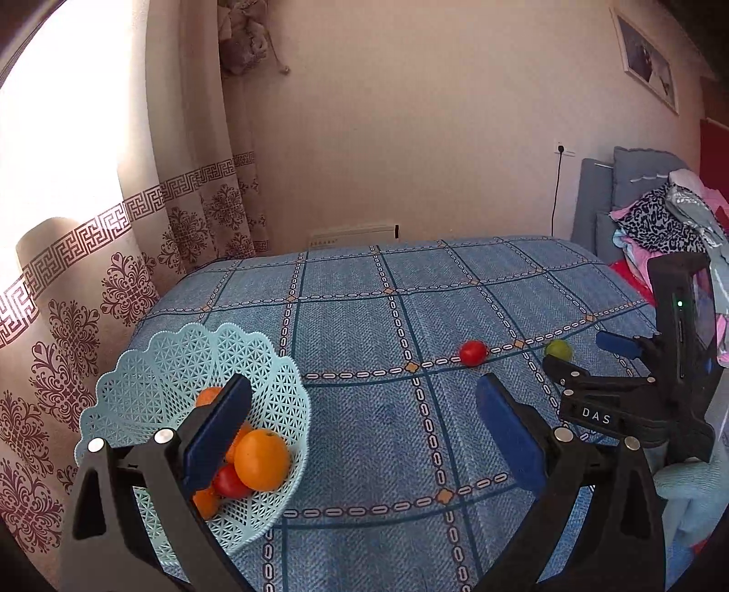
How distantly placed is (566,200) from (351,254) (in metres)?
1.471

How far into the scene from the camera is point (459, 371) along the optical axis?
0.841ft

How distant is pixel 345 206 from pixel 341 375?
1.047m

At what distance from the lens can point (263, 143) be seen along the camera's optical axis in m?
0.988

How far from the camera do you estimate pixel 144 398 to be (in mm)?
201

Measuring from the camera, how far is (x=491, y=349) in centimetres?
27.3

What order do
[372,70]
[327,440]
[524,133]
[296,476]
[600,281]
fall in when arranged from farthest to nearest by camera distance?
[524,133]
[372,70]
[600,281]
[327,440]
[296,476]

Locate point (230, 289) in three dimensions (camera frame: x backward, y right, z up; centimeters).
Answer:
(-39.7, -20.0, 1.5)

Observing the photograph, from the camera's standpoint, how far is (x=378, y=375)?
0.857 feet

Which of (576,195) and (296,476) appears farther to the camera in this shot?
(576,195)

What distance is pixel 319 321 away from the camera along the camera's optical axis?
319 mm

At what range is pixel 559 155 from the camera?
3.504ft

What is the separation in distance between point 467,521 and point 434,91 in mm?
1321

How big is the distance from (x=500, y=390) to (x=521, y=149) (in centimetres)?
143.3

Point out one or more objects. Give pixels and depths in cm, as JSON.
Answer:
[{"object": "basket", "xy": [151, 364], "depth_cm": 21.6}]

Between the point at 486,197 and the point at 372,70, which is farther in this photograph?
the point at 486,197

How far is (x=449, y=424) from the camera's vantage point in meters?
0.211

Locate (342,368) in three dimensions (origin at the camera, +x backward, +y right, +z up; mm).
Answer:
(-267, -18, -67)
